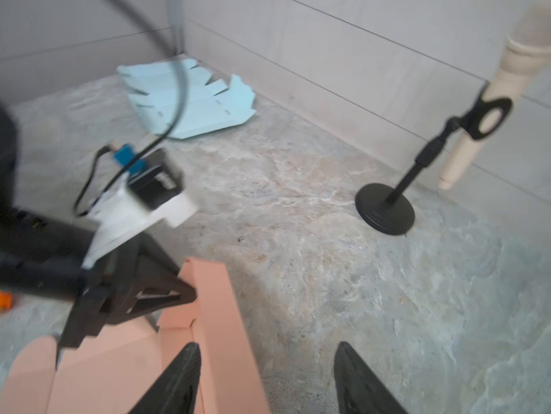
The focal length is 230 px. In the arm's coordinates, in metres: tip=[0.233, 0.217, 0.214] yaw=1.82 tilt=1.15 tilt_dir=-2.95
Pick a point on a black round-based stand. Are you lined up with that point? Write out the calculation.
Black round-based stand: pixel (390, 219)
Where the gripper would land if lowered vertically: (245, 380)
Error right in the picture ≈ 0.267 m
Error up in the picture ≈ 0.250 m
Picture right, in the arm's axes = (cos(yaw), sin(yaw)) = (cos(1.82), sin(1.82)) = (-0.247, 0.969)
Picture up, in the arm's axes = (-sin(yaw), cos(yaw)) = (-0.969, -0.247)
Move = error right · picture right + error up · picture up = 0.267 · (-0.247, 0.969) + 0.250 · (-0.969, -0.247) = (-0.308, 0.197) m
Goal = tip + move = (0.233, 0.217) + (-0.308, 0.197) = (-0.075, 0.414) m
Distance to move = √((-0.308)² + 0.197²) = 0.366 m
Lined up (within 0.02 m)? 0.366 ≥ 0.02, so no
